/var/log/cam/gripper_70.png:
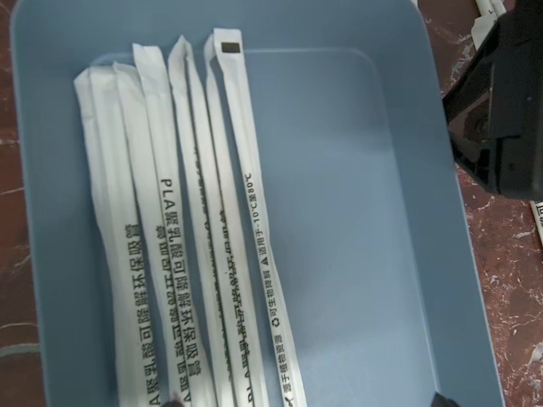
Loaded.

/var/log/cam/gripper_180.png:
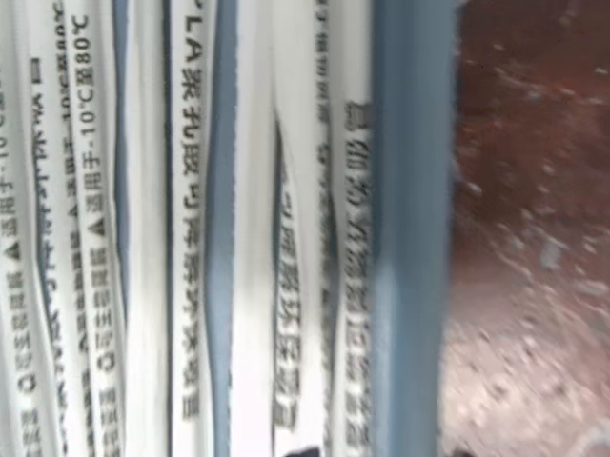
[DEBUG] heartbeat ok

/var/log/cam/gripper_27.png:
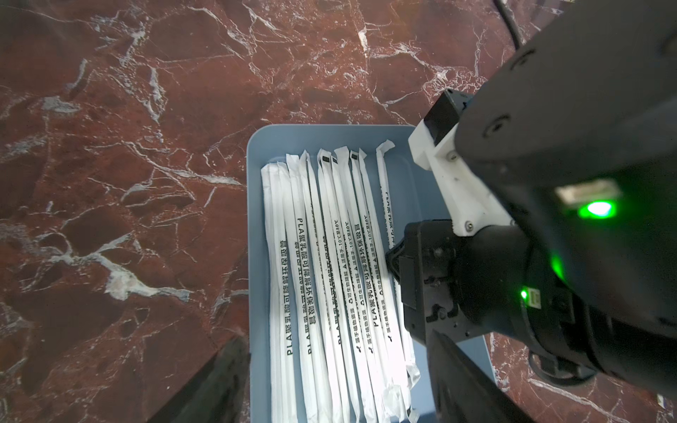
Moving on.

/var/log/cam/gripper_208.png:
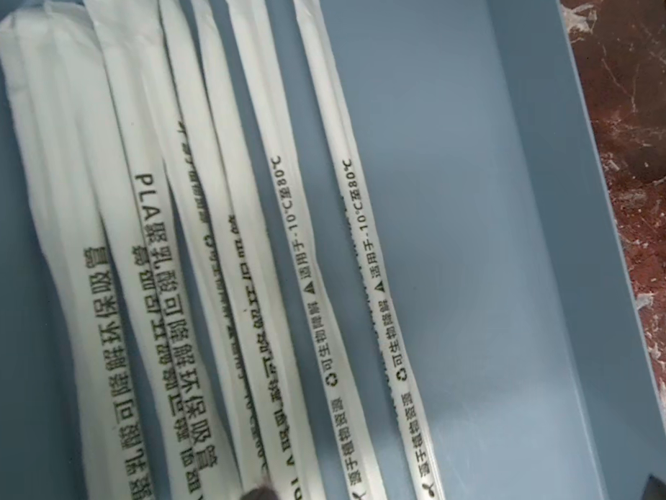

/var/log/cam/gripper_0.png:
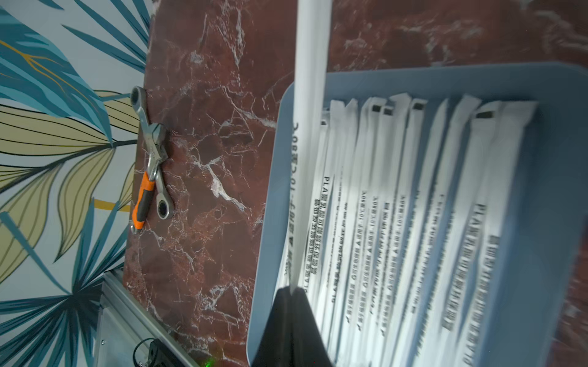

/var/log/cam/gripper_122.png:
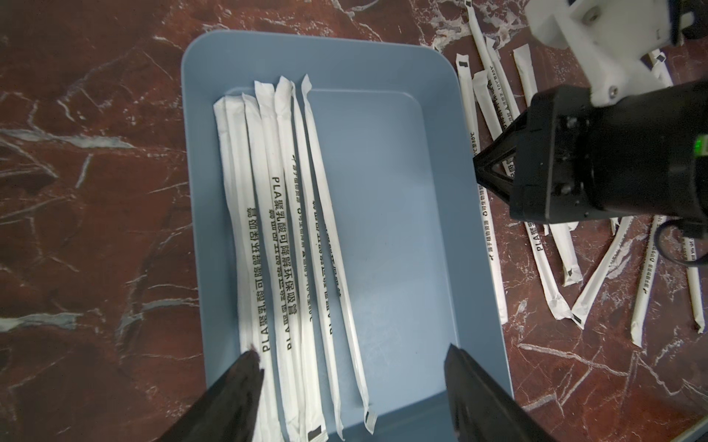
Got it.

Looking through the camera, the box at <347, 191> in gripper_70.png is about 18.9 cm away.
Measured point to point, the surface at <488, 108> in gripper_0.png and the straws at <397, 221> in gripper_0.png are 9.5 cm apart.
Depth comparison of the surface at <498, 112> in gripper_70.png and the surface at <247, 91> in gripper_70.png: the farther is the surface at <247, 91> in gripper_70.png.
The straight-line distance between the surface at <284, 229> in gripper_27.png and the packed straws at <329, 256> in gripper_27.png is 4.9 cm.
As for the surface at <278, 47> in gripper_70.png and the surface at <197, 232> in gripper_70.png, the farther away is the surface at <278, 47> in gripper_70.png.
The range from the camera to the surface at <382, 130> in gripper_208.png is 18.1 cm.
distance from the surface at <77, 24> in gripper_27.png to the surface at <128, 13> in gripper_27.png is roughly 5.0 cm
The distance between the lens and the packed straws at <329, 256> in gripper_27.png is 22.4 cm.
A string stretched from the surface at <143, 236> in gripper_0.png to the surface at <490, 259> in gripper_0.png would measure 47.9 cm.
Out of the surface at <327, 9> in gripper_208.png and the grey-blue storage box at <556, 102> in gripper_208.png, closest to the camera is the grey-blue storage box at <556, 102> in gripper_208.png.
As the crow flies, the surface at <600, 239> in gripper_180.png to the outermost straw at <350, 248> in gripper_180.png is 5.7 cm.
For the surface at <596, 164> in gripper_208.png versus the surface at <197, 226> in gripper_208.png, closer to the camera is the surface at <596, 164> in gripper_208.png.
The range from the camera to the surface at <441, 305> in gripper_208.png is 17.4 cm.
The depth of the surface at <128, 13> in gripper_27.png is 27.4 cm.
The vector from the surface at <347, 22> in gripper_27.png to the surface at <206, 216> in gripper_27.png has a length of 30.8 cm.
